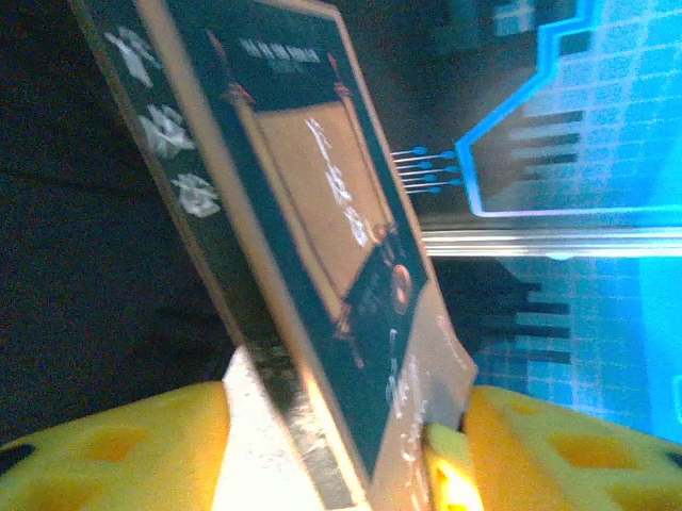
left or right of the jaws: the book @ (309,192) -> Left
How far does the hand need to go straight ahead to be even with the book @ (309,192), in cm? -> 5.5 cm
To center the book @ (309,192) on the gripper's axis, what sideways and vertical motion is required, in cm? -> Left: 1.2 cm, up: 3.2 cm
